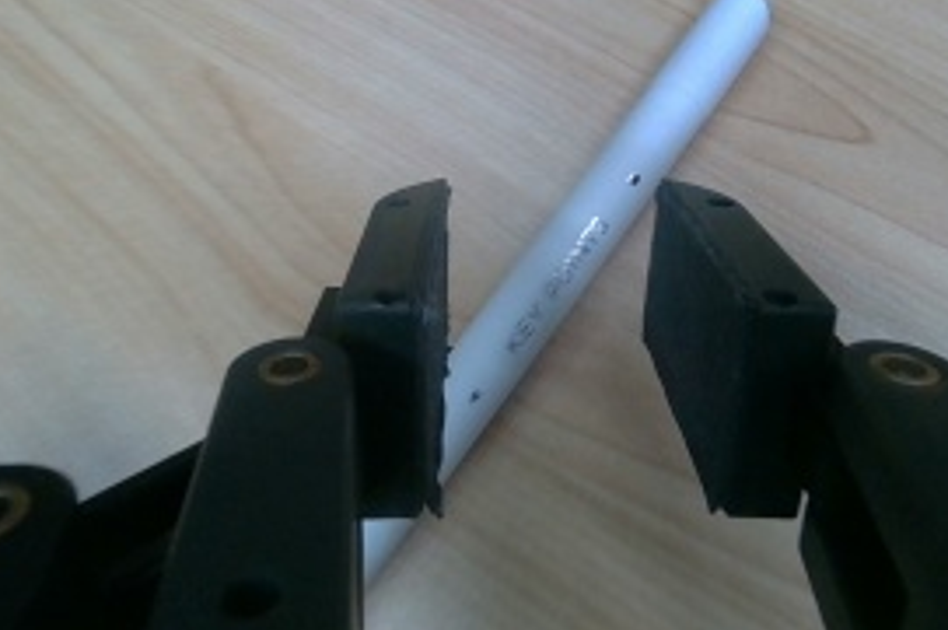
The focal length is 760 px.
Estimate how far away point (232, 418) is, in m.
0.063
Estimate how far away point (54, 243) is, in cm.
15.5
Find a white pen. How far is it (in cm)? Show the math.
Location: (550, 274)
Edge pixels: (561, 208), (612, 245)
Size in pixels = sqrt((612 - 561)**2 + (245 - 208)**2) = 63 px
Real size ~ 1.1 cm
Depth = focal length * real size / size in pixels = 760 * 1.1 / 63 = 13.3 cm
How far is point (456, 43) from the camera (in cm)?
16.1
